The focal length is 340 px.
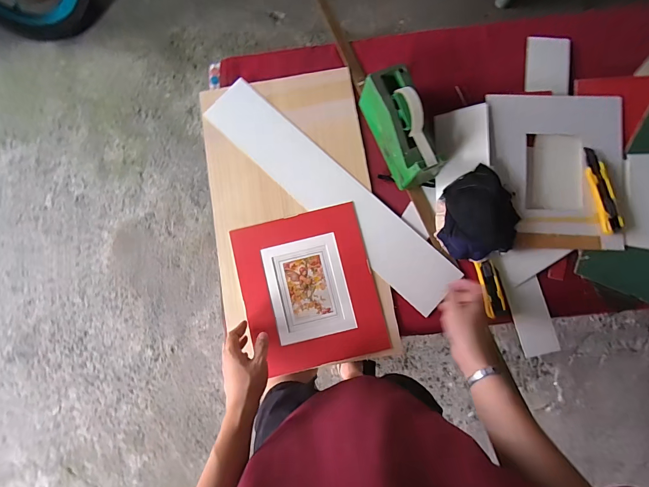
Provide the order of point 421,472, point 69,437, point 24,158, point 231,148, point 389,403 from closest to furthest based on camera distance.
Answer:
point 421,472
point 389,403
point 231,148
point 69,437
point 24,158

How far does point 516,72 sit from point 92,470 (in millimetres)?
1915

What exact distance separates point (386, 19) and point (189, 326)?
65.73 inches

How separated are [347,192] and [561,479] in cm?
51.1

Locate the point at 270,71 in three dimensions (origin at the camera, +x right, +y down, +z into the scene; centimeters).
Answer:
(-11.3, -35.5, 70.2)

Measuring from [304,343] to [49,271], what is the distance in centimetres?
136.9

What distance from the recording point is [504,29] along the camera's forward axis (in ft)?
2.329

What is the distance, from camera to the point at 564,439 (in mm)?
1292

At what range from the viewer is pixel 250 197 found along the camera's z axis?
0.676 meters

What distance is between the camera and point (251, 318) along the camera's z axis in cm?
63.7

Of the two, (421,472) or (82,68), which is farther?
(82,68)

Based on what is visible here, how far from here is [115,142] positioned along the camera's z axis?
1493 mm

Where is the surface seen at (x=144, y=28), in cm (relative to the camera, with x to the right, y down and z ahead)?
(-84.5, -100.7, 159.6)

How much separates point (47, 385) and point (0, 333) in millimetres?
297

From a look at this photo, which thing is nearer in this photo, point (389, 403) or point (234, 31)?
point (389, 403)

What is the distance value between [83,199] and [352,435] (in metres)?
1.576

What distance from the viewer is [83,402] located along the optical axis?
4.419ft

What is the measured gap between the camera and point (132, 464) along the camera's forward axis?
1.327 m

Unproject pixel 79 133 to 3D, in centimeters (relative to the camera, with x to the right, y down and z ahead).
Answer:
(-109.1, -48.9, 151.0)

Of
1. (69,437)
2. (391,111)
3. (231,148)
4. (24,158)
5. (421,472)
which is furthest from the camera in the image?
(24,158)

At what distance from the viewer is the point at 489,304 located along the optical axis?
0.624 meters

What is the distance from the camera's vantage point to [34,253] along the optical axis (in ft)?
4.695

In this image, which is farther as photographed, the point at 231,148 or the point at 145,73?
the point at 145,73
